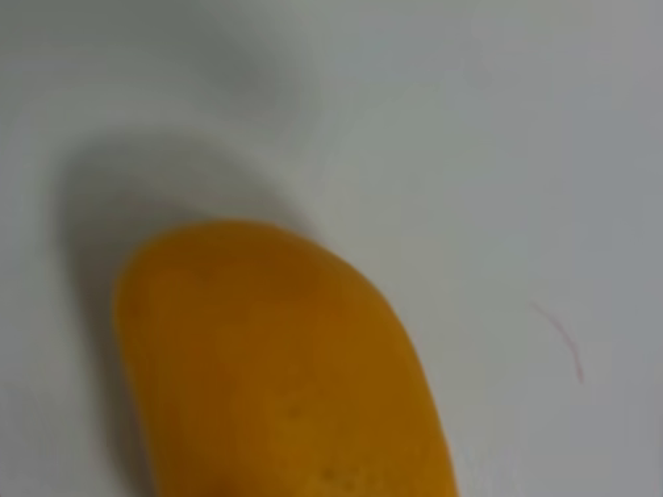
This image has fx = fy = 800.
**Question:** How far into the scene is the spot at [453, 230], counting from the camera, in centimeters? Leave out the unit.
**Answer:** 24.3

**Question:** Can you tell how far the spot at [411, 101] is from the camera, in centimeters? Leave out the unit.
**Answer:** 23.2

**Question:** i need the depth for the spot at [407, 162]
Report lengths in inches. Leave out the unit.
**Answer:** 9.2

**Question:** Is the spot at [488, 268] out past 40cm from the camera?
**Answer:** Nope

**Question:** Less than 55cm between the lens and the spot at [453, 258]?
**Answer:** Yep

